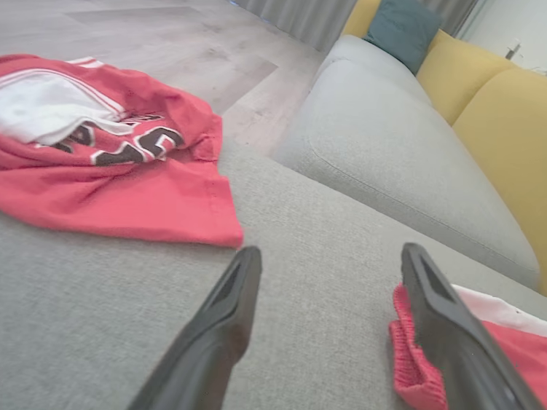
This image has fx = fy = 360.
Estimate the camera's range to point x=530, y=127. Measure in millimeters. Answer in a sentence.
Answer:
That's 946mm.
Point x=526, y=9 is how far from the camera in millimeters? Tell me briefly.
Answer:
2017mm.
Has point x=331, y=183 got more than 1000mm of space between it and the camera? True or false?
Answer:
false
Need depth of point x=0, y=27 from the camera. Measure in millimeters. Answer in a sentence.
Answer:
The camera is 1225mm from point x=0, y=27.
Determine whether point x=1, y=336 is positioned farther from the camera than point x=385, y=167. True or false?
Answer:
false
